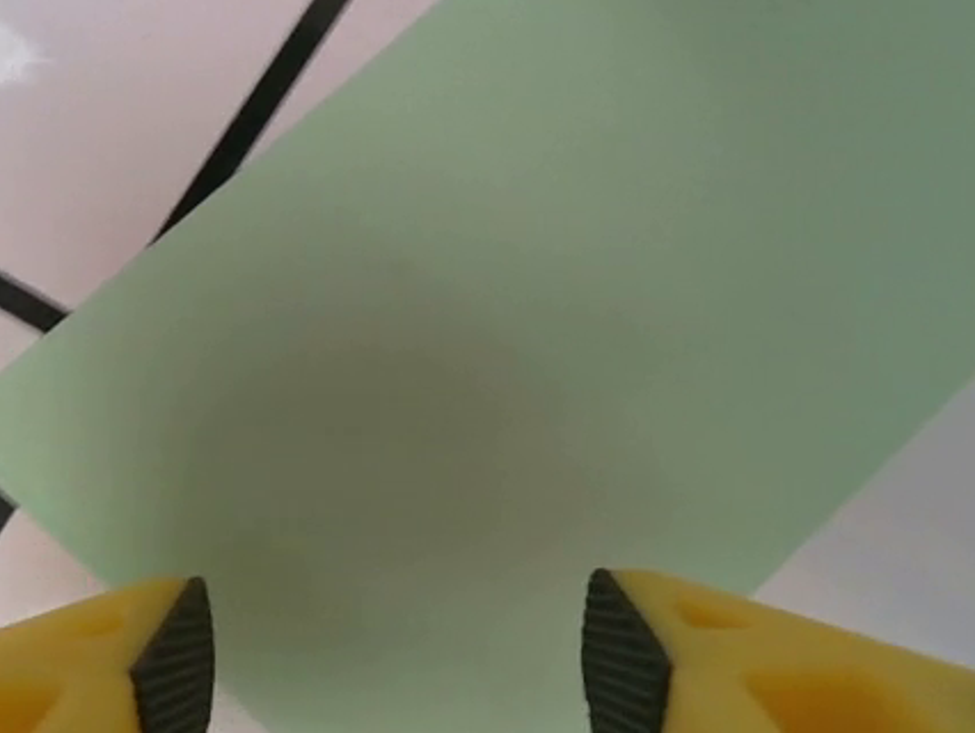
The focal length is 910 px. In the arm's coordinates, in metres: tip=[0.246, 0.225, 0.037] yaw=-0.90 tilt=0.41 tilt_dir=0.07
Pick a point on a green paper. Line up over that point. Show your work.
Green paper: pixel (612, 278)
Where the gripper would land: (345, 522)
Gap right in the image ≈ 0.038 m
Gap up in the image ≈ 0.031 m
Image right, in the arm's axes = (cos(yaw), sin(yaw)) = (cos(-0.90), sin(-0.90)) = (0.622, -0.783)
Image up, in the arm's axes = (-sin(yaw), cos(yaw)) = (0.783, 0.622)
Move = gap right × image right + gap up × image up = 0.038 × (0.622, -0.783) + 0.031 × (0.783, 0.622) = (0.048, -0.010) m
New position = tip + move = (0.246, 0.225) + (0.048, -0.010) = (0.294, 0.215) m
Length of the move = √(0.048² + (-0.010)²) = 0.049 m
Already lined up (within 0.02 m)? 0.049 ≥ 0.02, so no
